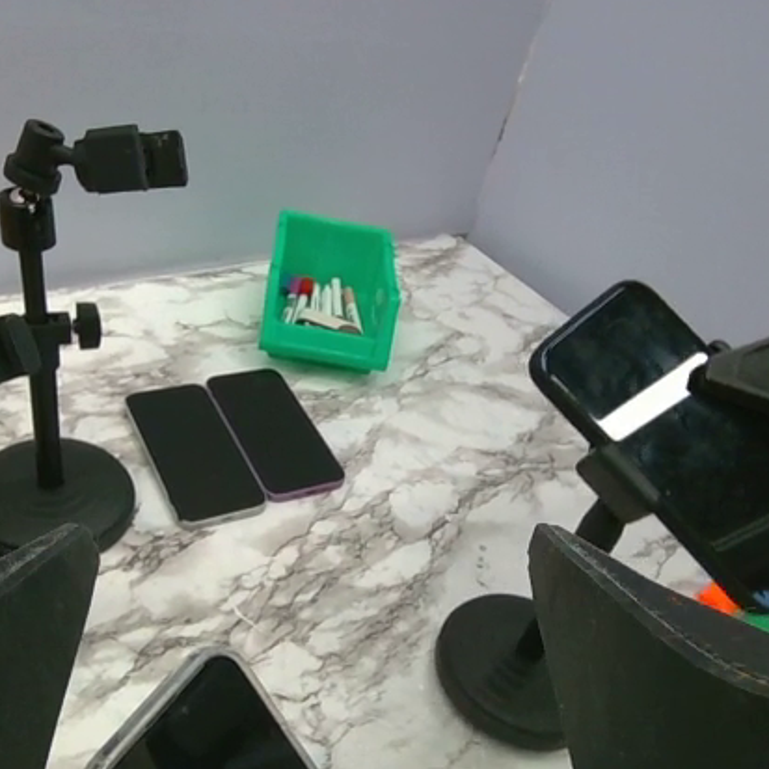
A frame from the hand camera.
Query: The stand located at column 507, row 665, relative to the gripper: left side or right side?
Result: Going by the photo, right.
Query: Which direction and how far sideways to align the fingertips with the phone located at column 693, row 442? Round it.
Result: Something like 0.16 m to the right.
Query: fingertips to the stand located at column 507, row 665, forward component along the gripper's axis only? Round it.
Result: Around 0.11 m forward.
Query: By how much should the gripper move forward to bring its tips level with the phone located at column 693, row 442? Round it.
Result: Something like 0.12 m.
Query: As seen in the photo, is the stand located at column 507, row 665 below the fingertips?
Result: Yes.
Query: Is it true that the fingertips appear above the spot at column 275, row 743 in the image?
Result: Yes.
